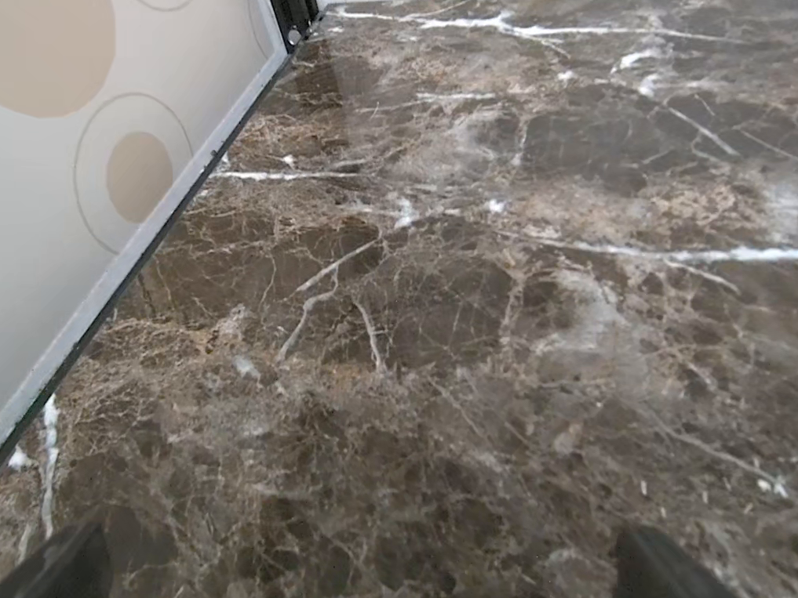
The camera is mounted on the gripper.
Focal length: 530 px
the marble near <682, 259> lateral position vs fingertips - right 12.9cm
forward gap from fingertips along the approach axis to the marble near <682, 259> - 12.3cm
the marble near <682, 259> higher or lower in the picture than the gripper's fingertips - higher
